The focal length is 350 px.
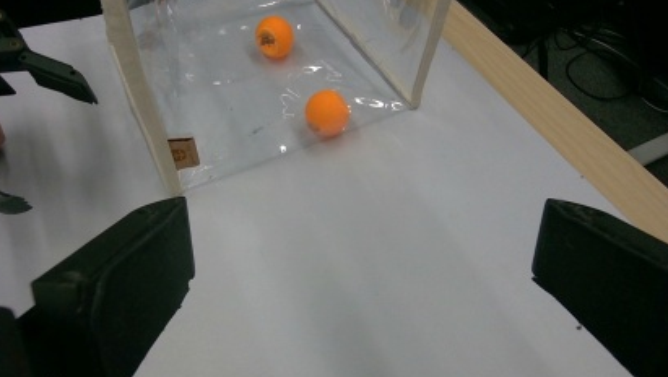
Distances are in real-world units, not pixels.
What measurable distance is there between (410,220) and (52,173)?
0.30m

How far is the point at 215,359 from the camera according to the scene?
9.06 inches

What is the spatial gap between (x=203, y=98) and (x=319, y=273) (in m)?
0.21

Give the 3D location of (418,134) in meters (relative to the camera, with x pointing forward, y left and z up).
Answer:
(0.344, -0.082, 0.053)

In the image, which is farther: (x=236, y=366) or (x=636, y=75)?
(x=636, y=75)

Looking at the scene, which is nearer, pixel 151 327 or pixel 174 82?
pixel 151 327

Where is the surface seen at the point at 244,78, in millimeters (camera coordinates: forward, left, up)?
(362, 92, 113)

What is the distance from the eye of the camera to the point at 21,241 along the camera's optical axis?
0.846 feet

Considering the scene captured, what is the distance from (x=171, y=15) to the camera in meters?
0.39

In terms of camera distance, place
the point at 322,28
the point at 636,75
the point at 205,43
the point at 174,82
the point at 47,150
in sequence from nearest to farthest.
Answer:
the point at 47,150
the point at 174,82
the point at 205,43
the point at 322,28
the point at 636,75

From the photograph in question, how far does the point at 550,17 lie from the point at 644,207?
1.42m

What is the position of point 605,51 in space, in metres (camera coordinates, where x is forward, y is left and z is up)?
(1.484, -1.148, 0.581)

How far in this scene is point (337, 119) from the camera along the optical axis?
1.023 feet

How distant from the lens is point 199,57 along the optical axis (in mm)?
372

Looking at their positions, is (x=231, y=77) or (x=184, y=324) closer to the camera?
(x=184, y=324)

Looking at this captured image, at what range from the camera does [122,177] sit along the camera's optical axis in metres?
0.29

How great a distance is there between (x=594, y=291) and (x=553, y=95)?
0.43 metres

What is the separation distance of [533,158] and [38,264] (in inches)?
16.68

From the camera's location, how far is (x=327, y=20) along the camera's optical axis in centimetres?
42.3

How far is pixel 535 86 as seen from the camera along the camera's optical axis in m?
0.43

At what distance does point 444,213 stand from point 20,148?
14.36 inches

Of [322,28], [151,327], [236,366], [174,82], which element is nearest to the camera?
[151,327]

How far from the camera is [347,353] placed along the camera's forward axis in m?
0.24
